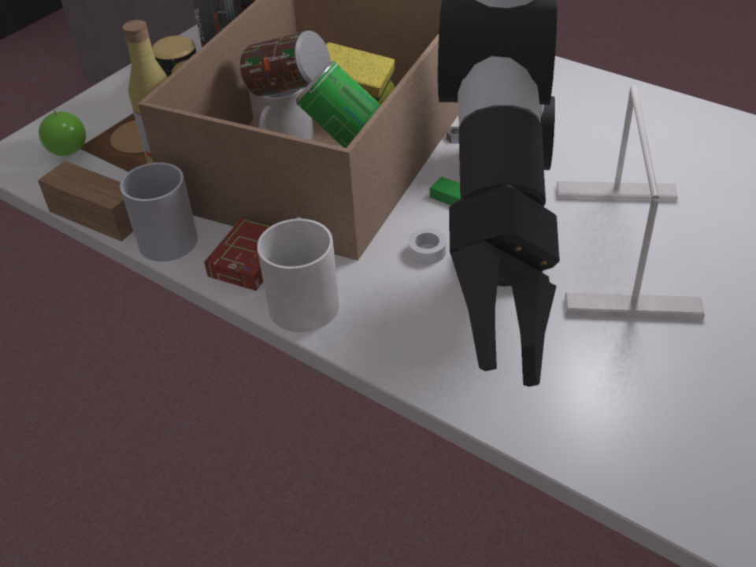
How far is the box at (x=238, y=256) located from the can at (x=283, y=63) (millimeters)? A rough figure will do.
roughly 275 millimetres
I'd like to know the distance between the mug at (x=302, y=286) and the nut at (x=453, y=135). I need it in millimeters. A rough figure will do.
roughly 431 millimetres
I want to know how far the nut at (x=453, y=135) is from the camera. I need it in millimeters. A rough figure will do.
roughly 1349 millimetres
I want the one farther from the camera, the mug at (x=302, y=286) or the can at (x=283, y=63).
the can
